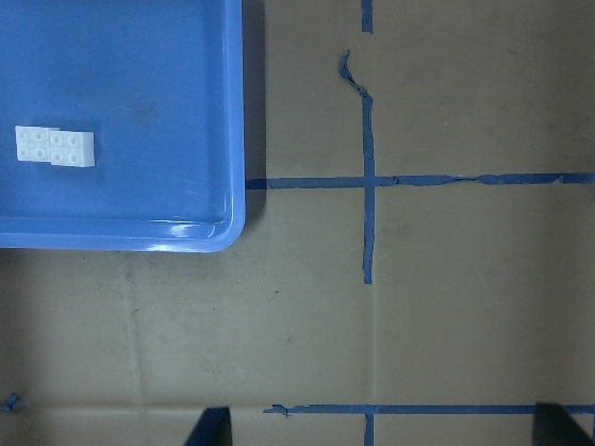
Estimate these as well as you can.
Q: what's the side-to-side gap from the fingers to the blue tray near (129, 62)
A: 8.3 in to the left
Q: How far ahead of the fingertips is the blue tray near (129, 62), measured along the gripper's pointing direction?
A: 12.6 in
Q: I want to point straight at the blue tray near (129, 62). In my camera view, up or down?
A: up
